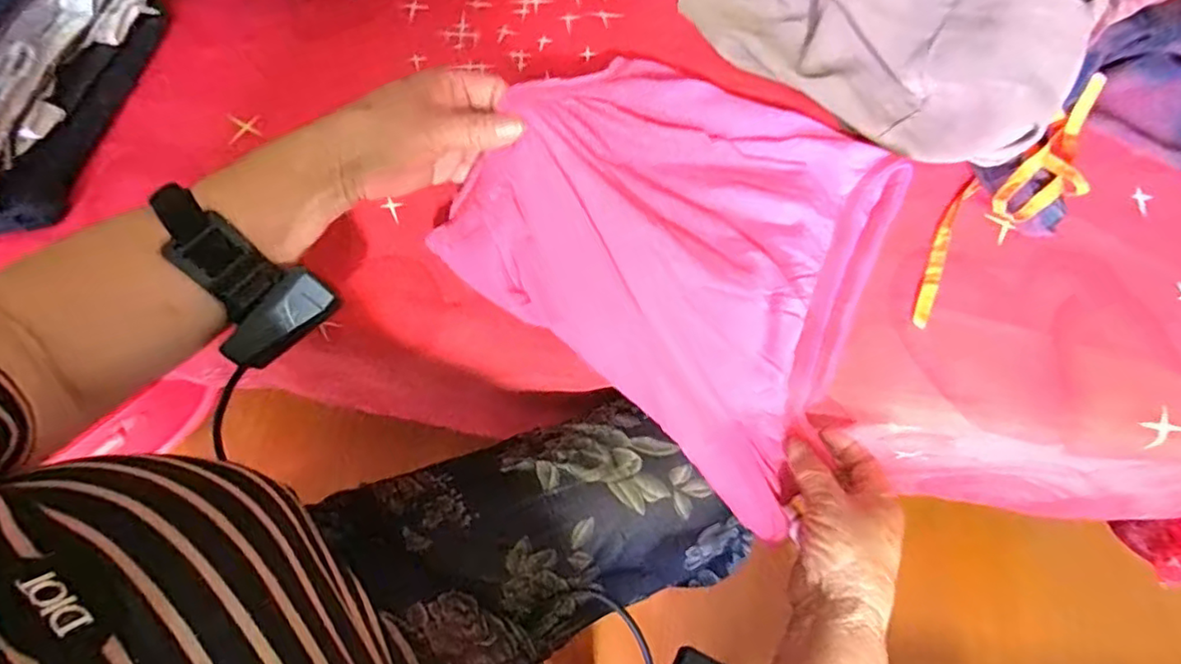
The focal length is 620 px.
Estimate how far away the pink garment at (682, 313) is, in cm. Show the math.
Opposite edges: (450, 207), (844, 344)
Physical size ≈ 29.4 cm
Size in the image = √((844 - 450)² + (344 - 207)²) = 417 px
Depth = focal length × physical size / size in the image = 620 × 29.4 / 417 = 43.7 cm
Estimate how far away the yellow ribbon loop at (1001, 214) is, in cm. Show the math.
Opposite edges: (1100, 73), (918, 328)
Physical size ≈ 24.1 cm
Size in the image = √((1100 - 918)² + (328 - 73)²) = 313 px
Depth = focal length × physical size / size in the image = 620 × 24.1 / 313 = 47.7 cm
